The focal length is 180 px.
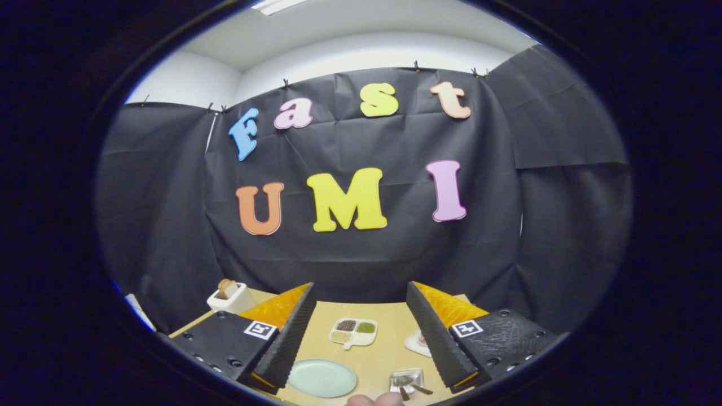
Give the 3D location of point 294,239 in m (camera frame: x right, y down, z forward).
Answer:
(-0.347, 0.188, 0.822)

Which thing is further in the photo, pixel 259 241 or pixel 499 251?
pixel 259 241

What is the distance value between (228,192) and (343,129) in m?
0.79

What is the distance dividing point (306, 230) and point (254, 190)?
0.39 m

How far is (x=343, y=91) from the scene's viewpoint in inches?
32.84

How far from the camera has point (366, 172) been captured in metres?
0.81

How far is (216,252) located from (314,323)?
83.1 cm

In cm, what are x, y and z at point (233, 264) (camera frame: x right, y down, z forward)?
(-82.8, 41.8, 84.5)

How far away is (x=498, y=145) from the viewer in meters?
0.69

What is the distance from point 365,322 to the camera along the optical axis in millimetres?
531

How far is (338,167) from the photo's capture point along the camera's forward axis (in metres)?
0.82

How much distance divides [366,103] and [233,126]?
917 millimetres

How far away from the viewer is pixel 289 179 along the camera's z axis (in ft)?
2.75

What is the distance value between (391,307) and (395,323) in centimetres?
11.5

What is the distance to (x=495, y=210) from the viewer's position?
2.364 feet

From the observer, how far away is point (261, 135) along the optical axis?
858 millimetres

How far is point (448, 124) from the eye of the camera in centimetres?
76.4

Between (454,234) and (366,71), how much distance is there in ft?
3.91

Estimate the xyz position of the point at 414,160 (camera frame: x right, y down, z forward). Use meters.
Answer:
(0.221, -0.239, 0.793)
